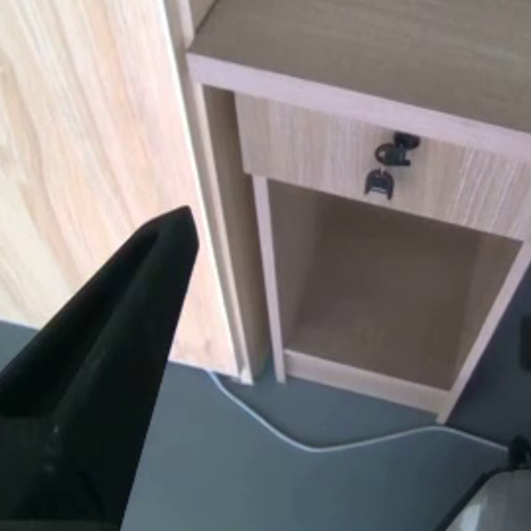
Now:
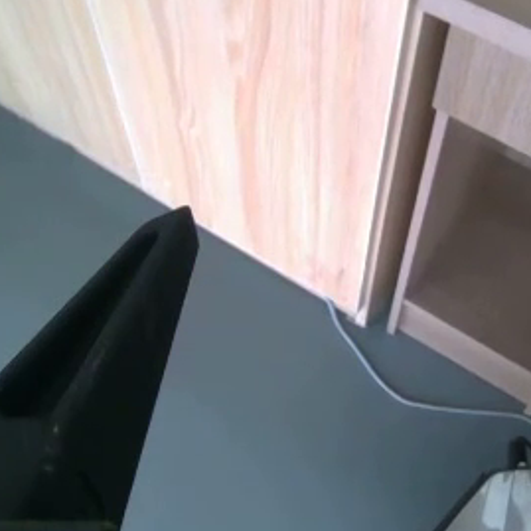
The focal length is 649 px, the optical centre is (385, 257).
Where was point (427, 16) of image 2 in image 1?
[206, 87]
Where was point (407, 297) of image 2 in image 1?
[286, 347]
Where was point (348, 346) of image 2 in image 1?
[239, 408]
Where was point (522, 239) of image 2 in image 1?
[388, 249]
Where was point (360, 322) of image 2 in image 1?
[246, 381]
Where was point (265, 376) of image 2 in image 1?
[159, 470]
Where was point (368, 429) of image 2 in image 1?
[283, 491]
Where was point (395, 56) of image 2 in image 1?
[184, 132]
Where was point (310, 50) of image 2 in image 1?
[88, 141]
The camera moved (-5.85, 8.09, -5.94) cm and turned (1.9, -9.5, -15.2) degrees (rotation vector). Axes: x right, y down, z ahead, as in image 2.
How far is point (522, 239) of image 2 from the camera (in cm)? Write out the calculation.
Match in image 1: (388, 249)
Lens distortion: small
Corrected for the turn = (388, 249) rotated by (-1.9, 9.5, 15.2) degrees = (495, 286)
Parallax in y = 286 − 239 = 47 px
Pixels from centre = 286 − 257 = 29 px
Depth = (focal length × move down − pixels from centre × move ahead) ÷ parallax = (649 × 8.09 − 29 × (-5.94)) ÷ 47 = (5250.41 − (-172.26)) ÷ 47 = 5422.67 ÷ 47 = 115.4 cm
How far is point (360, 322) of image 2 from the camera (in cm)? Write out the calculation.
Match in image 1: (246, 381)
Lens distortion: small
Corrected for the turn = (246, 381) rotated by (-1.9, 9.5, 15.2) degrees = (324, 374)
Parallax in y = 374 − 322 = 52 px
Pixels from centre = 374 − 257 = 117 px
Depth = (focal length × move down − pixels from centre × move ahead) ÷ parallax = (649 × 8.09 − 117 × (-5.94)) ÷ 52 = (5250.41 − (-694.98)) ÷ 52 = 5945.39 ÷ 52 = 114.3 cm
